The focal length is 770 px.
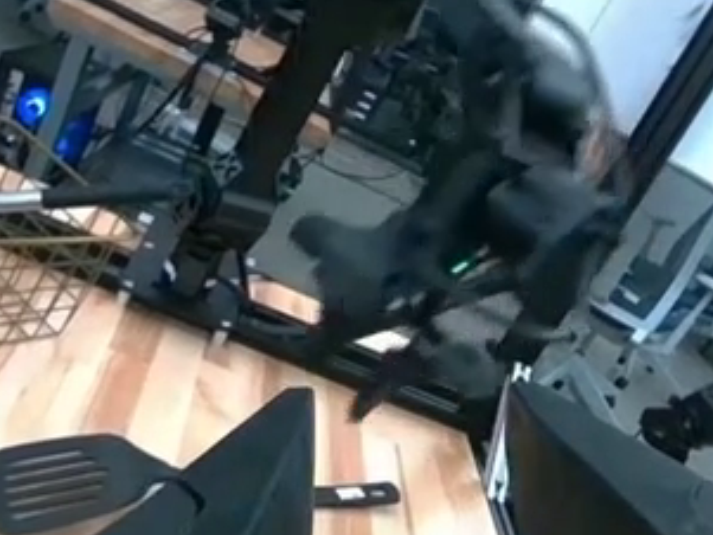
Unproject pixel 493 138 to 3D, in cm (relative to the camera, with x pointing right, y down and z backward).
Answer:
(8.4, -7.9, -47.2)

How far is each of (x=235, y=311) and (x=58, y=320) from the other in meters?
0.186

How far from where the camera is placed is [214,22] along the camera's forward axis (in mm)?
2113

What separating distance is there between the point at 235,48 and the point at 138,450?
1764mm

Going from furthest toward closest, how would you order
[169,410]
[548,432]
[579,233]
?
[169,410], [579,233], [548,432]

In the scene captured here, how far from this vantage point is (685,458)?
2.996ft

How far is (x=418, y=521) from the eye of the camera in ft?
2.292

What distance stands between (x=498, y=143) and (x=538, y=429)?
1.301 feet

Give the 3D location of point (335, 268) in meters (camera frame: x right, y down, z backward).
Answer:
(-0.014, 0.001, -0.498)

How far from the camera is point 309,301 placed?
0.983 metres

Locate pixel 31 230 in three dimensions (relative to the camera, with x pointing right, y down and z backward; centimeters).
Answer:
(-34.1, -3.8, -80.1)

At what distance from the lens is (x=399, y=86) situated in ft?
7.799

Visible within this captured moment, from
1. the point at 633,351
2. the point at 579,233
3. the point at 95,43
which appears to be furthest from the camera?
the point at 633,351

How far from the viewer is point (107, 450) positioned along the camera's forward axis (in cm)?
54.4

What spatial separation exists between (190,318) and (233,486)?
2.441ft

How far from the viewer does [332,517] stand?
2.127 feet

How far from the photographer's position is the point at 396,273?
483 millimetres

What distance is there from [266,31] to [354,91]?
326mm

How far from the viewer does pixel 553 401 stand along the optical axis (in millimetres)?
97

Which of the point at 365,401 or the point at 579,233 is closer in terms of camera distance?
the point at 579,233

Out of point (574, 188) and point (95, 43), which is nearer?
point (574, 188)

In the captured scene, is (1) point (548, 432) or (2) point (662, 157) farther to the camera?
(2) point (662, 157)

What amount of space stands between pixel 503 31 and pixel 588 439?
44.6 cm
